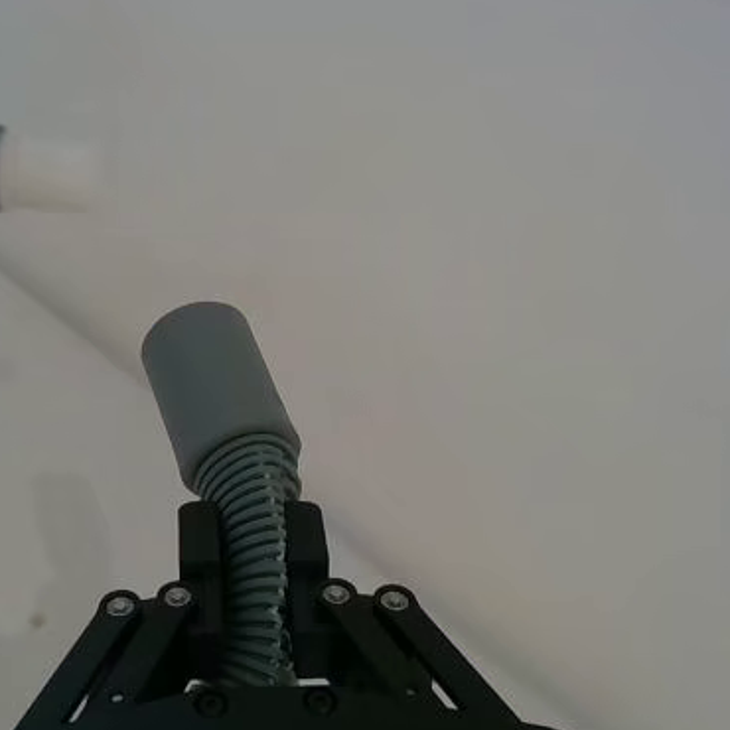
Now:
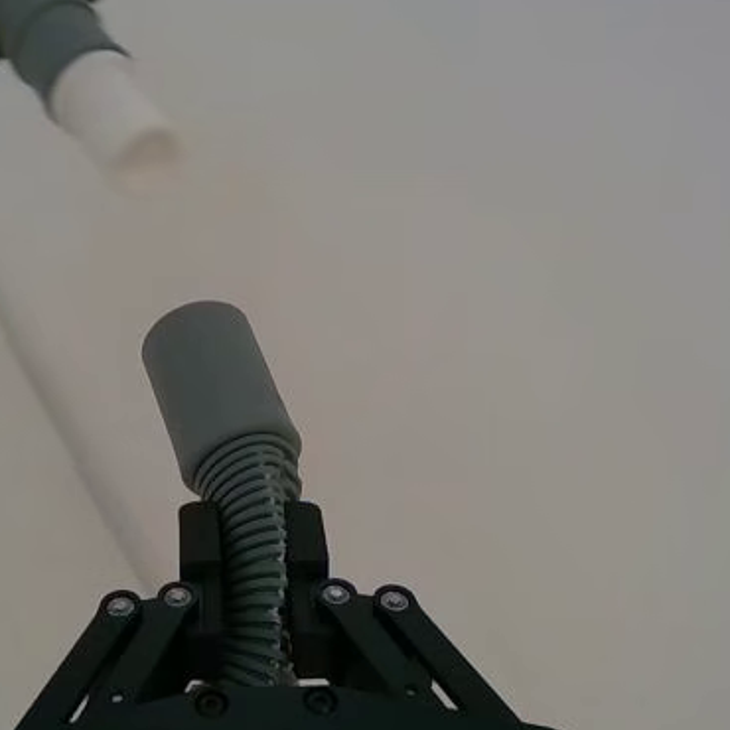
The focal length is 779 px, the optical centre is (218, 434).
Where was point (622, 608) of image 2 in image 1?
out of view
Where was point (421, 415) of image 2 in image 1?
[477, 198]
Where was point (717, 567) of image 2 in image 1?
out of view
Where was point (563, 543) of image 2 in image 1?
[702, 279]
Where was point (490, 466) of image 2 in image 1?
[581, 224]
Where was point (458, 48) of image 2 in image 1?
out of view
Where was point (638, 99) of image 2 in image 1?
out of view
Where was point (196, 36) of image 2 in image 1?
out of view
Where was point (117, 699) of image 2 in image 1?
on the gripper
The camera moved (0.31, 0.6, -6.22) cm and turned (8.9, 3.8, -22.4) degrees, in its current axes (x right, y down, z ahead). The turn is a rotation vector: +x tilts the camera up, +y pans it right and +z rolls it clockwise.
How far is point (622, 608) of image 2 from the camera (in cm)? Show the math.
In image 1: out of view, so can't triangulate
Depth: about 37.7 cm
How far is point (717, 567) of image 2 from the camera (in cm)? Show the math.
In image 1: out of view, so can't triangulate
Depth: about 37.9 cm
